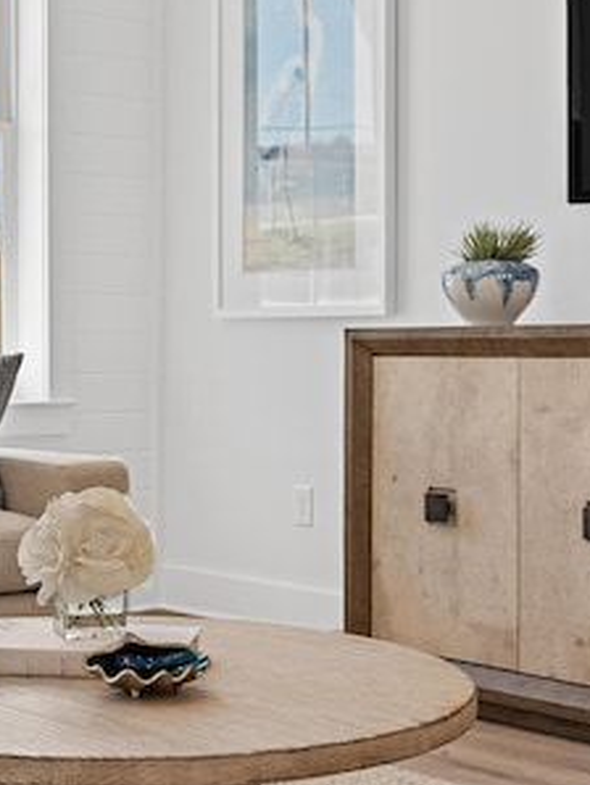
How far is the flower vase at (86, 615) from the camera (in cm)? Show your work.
Opposite edges: (53, 622), (127, 615)
True size ≈ 11.1 cm
Apparent size = √((127 − 53)² + (622 − 615)²) = 74 px
Focal length ≈ 1620 px
Depth = focal length × true size ÷ apparent size = 1620 × 11.1 ÷ 74 = 243.0 cm
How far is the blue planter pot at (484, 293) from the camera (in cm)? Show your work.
Opposite edges: (441, 285), (538, 285)
True size ≈ 22.8 cm
Apparent size = 538 − 441 = 97 px
Depth = focal length × true size ÷ apparent size = 1620 × 22.8 ÷ 97 = 380.8 cm
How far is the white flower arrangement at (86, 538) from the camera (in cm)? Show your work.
Opposite edges: (17, 548), (156, 547)
True size ≈ 19.6 cm
Apparent size = √((156 − 17)² + (548 − 547)²) = 139 px
Depth = focal length × true size ÷ apparent size = 1620 × 19.6 ÷ 139 = 228.4 cm
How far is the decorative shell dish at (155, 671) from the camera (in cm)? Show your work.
Opposite edges: (85, 661), (201, 677)
True size ≈ 15.8 cm
Apparent size = √((201 − 85)² + (677 − 661)²) = 117 px
Depth = focal length × true size ÷ apparent size = 1620 × 15.8 ÷ 117 = 218.8 cm
